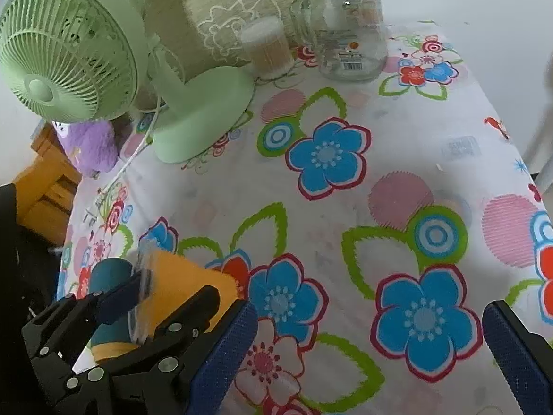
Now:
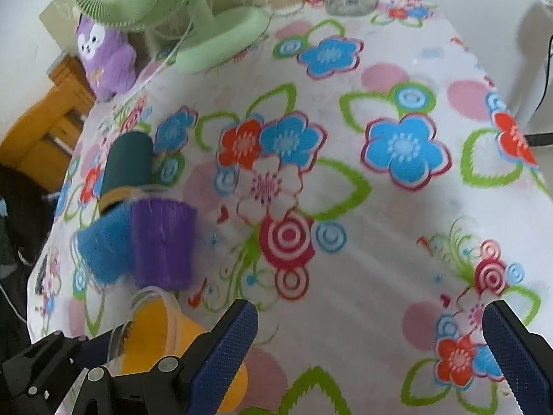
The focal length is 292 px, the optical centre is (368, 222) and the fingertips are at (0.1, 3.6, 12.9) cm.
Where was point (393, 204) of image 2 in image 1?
[408, 397]
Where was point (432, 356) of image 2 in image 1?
out of view
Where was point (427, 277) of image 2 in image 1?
out of view
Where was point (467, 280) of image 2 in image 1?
out of view
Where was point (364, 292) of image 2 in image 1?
out of view
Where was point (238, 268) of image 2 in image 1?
out of view
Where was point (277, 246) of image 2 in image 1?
out of view
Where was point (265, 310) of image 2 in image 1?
out of view
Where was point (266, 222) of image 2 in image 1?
[268, 404]
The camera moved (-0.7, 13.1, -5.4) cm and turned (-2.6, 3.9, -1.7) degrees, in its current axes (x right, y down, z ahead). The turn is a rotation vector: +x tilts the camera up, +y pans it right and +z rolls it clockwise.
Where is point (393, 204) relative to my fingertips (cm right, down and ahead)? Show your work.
Same point in image 1: (408, 397)
Lens distortion: too large to triangulate
Estimated depth ≈ 23.7 cm
Right of the camera = (x − centre x) × depth / focal length = (393 − 368) × 23.7 / 292 = 2.0 cm
Down from the camera = (y − centre y) × depth / focal length = (204 − 222) × 23.7 / 292 = -1.5 cm
Offset = (right, down, depth) − fingertips = (2.0, -1.5, 23.7) − (0.1, 3.6, 12.9) = (1.9, -5.1, 10.8) cm
Between the fingers? no
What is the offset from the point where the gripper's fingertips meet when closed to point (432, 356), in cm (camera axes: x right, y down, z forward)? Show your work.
Same point in image 1: out of view, so can't triangulate
Estimated depth ≈ 19.2 cm
Right of the camera ≈ 4.6 cm
Down from the camera ≈ 9.7 cm
Offset = (right, down, depth) − fingertips = (4.6, 9.7, 19.2) − (0.1, 3.6, 12.9) = (4.5, 6.1, 6.3) cm
Between the fingers? no
